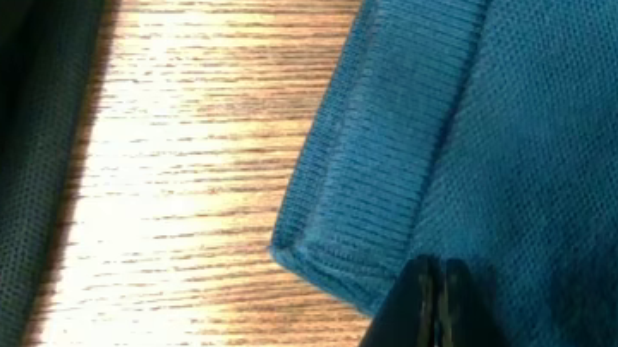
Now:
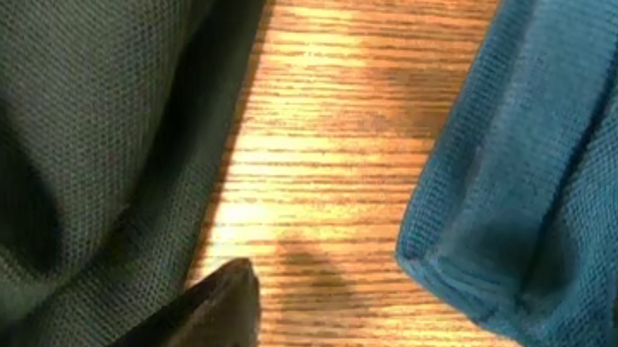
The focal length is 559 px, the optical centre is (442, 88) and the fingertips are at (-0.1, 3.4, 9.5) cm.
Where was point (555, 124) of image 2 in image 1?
[417, 95]
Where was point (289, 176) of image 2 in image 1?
[153, 167]
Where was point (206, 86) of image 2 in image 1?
[43, 74]
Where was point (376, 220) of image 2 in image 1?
[254, 209]
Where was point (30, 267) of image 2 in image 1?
out of view
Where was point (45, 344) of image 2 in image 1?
out of view
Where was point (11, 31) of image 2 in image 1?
out of view
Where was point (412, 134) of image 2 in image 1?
[288, 116]
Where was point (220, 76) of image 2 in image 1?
[59, 64]
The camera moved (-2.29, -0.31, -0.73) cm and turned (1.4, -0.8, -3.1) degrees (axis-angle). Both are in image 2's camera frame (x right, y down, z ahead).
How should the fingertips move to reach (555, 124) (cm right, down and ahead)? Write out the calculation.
Match in image 1: (417, 95)
Lens distortion: small
Corrected for the turn = (417, 95) rotated by (-1.4, 0.8, 3.1) degrees = (424, 108)
Disparity in x = 424 - 555 = -131 px
Pixels from centre = 424 - 442 = -18 px
Depth = (focal length * move right - pixels from centre * move ahead) / disparity = (559 * (-2.29) - (-18) * (-0.73)) / (-131) = (-1280.11 - 13.14) / (-131) = -1293.25 / (-131) = 9.9 cm
Right of the camera = (x - centre x) * depth / focal length = (555 - 442) * 9.9 / 559 = 2.0 cm
Down from the camera = (y - centre y) * depth / focal length = (124 - 88) * 9.9 / 559 = 0.6 cm
Offset = (right, down, depth) - fingertips = (2.0, 0.6, 9.9) - (-0.1, 3.4, 9.5) = (2.1, -2.8, 0.4) cm
If I closed now, would that point be between the fingertips? no
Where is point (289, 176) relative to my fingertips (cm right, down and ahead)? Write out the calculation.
Match in image 1: (153, 167)
Lens distortion: small
Corrected for the turn = (153, 167) rotated by (-1.4, 0.8, 3.1) degrees = (158, 165)
Disparity in x = 158 - 289 = -131 px
Pixels from centre = 158 - 442 = -284 px
Depth = (focal length * move right - pixels from centre * move ahead) / disparity = (559 * (-2.29) - (-284) * (-0.73)) / (-131) = (-1280.11 - 207.32) / (-131) = -1487.43 / (-131) = 11.4 cm
Right of the camera = (x - centre x) * depth / focal length = (289 - 442) * 11.4 / 559 = -3.1 cm
Down from the camera = (y - centre y) * depth / focal length = (176 - 88) * 11.4 / 559 = 1.8 cm
Offset = (right, down, depth) - fingertips = (-3.1, 1.8, 11.4) - (-0.1, 3.4, 9.5) = (-3.0, -1.6, 1.9) cm
If I closed now, would that point be between the fingertips? no
